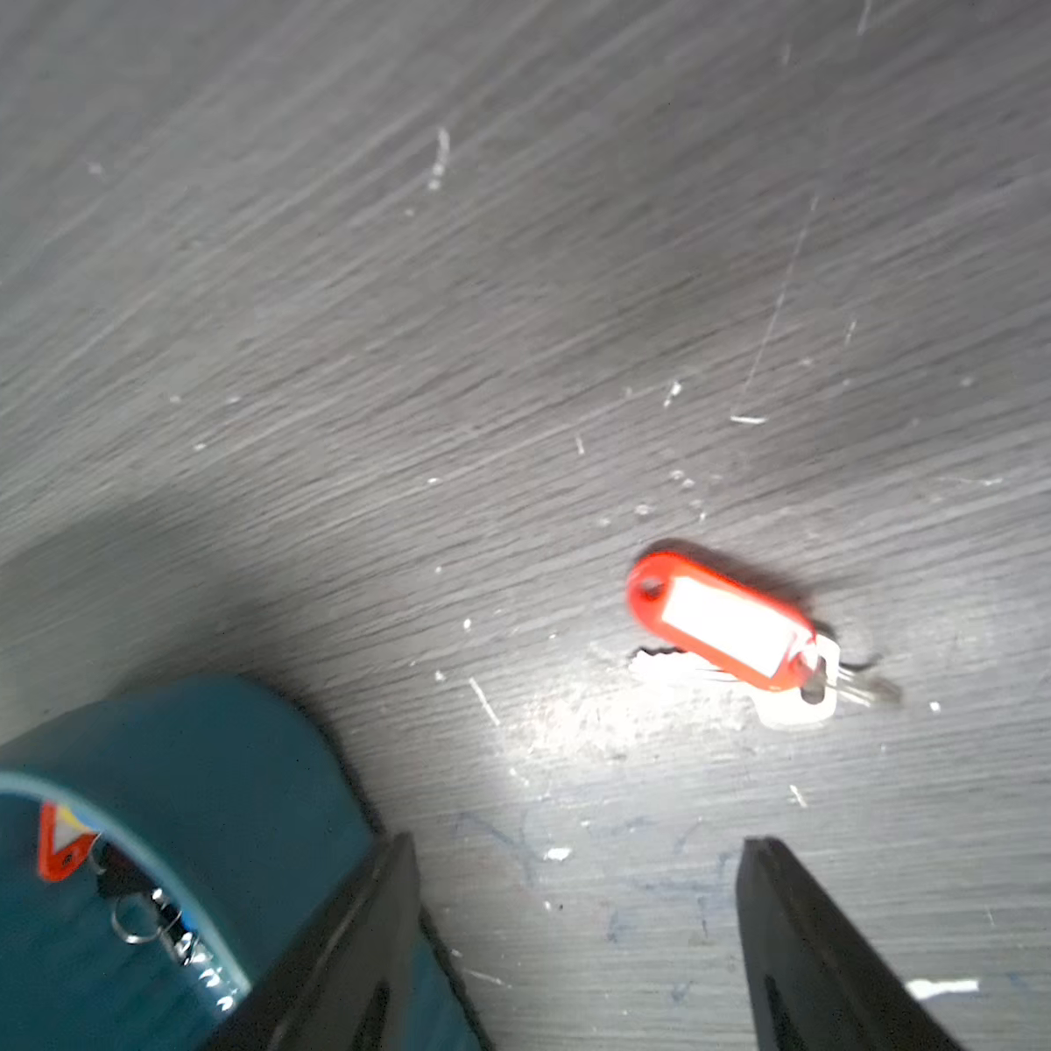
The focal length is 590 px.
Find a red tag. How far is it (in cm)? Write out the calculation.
Location: (715, 618)
Edge pixels: (629, 579), (815, 666)
Span in the image = √((815 − 629)² + (666 − 579)²) = 205 px
Physical span ≈ 5.1 cm
Depth = focal length × physical span / span in the image = 590 × 5.1 / 205 = 14.7 cm
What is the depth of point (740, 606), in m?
0.146
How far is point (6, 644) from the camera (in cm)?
25.3
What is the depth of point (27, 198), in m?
0.174
